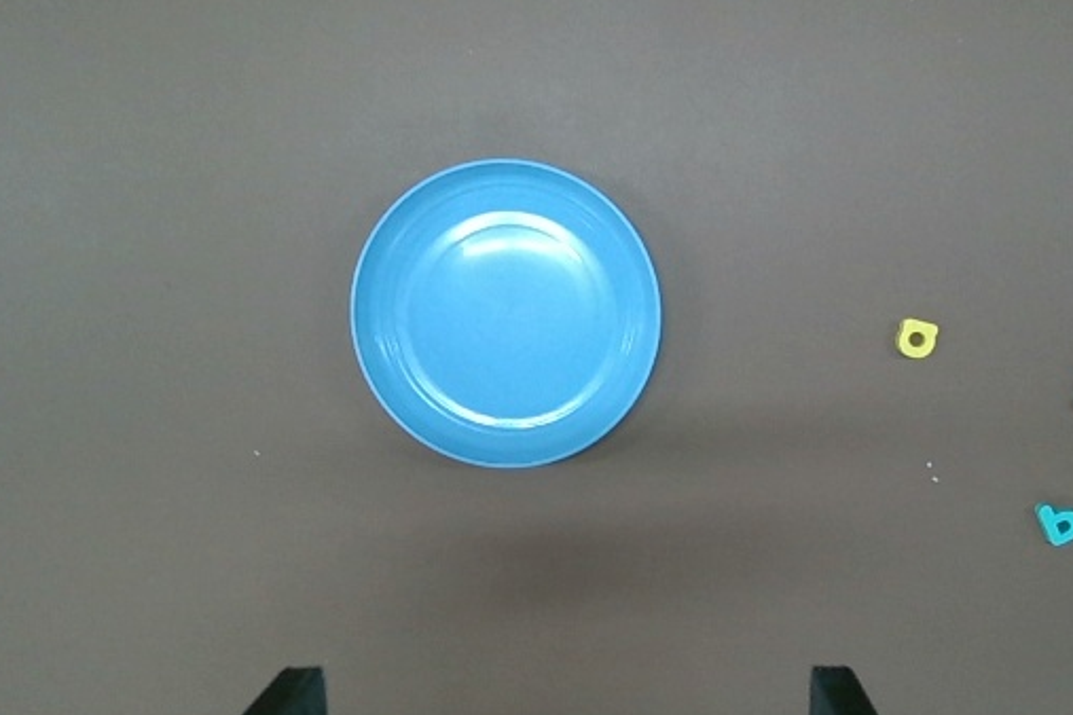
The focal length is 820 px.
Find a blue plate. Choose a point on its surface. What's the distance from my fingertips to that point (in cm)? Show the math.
Where the fingertips would meet: pixel (570, 685), depth ≈ 16.4 cm
Blue plate: pixel (506, 314), depth ≈ 53.8 cm
Ahead = object depth - fingertip depth = 53.8 - 16.4 = 37.4 cm
Right of the fingertips ≈ -6.5 cm
Down from the fingertips ≈ -10.2 cm
Straight-line distance = √(ahead² + right² + down²) = √(37.4² + (-6.5)² + (-10.2)²) = 39.3 cm
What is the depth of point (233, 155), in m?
0.529
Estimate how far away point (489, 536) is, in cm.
56.7
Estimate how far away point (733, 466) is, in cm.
56.4
